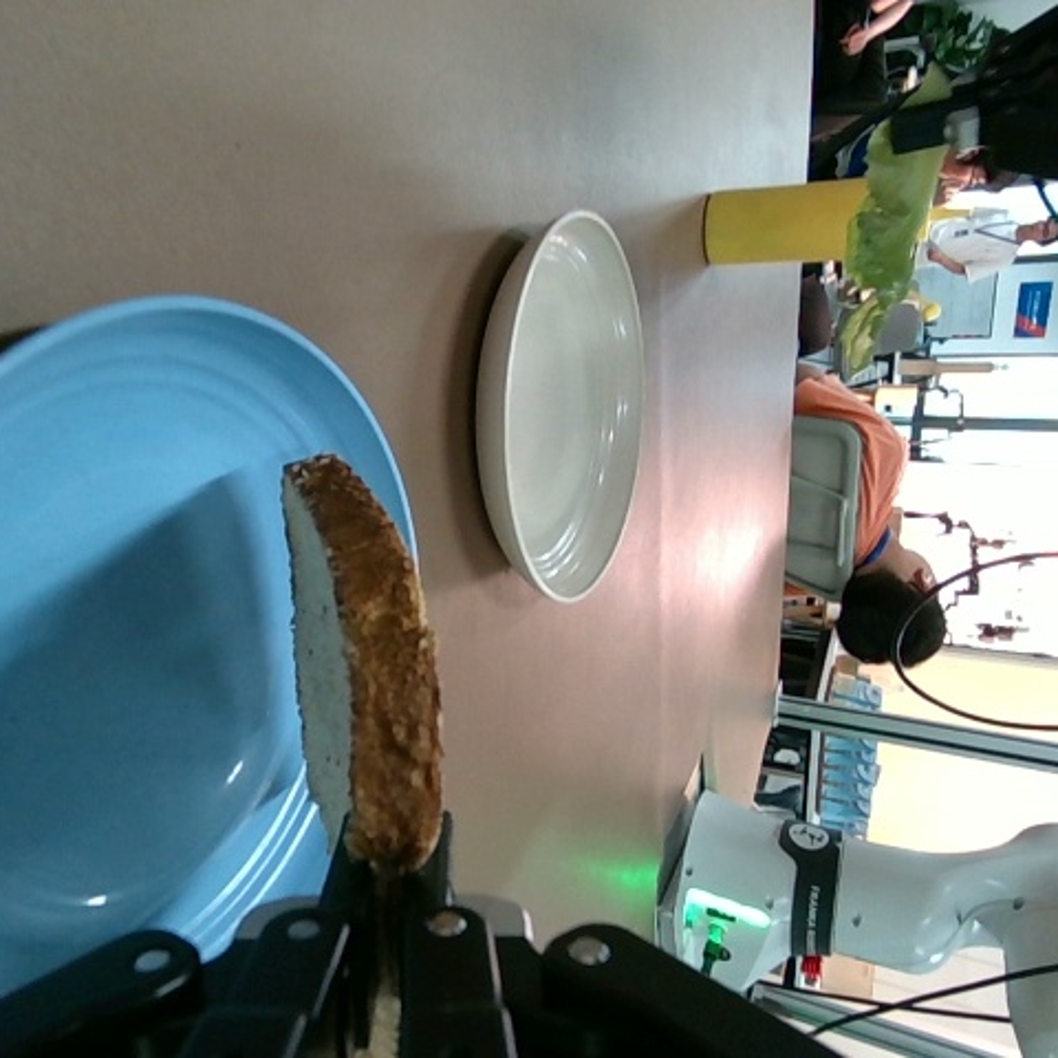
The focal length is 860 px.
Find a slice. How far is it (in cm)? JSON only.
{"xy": [371, 684], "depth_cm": 13.2}
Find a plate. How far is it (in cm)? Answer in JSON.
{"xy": [27, 708], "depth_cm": 19.8}
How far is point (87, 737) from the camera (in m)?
0.214
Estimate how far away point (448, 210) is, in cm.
36.1
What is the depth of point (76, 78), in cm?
20.2
